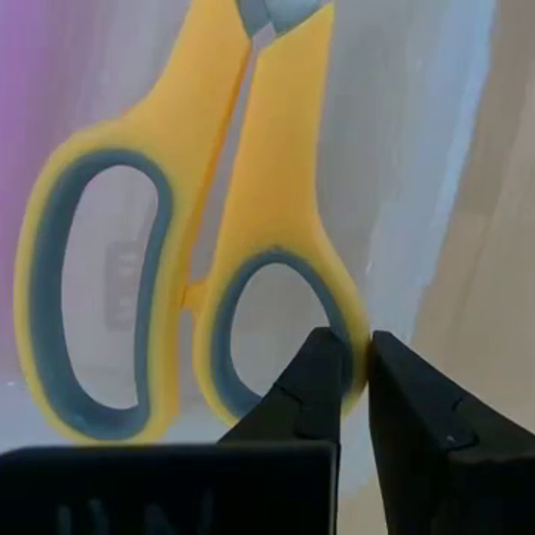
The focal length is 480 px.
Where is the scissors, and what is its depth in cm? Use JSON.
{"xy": [164, 140], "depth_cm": 8.5}
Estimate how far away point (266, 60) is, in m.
0.082
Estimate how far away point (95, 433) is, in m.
0.103
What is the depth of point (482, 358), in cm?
19.0
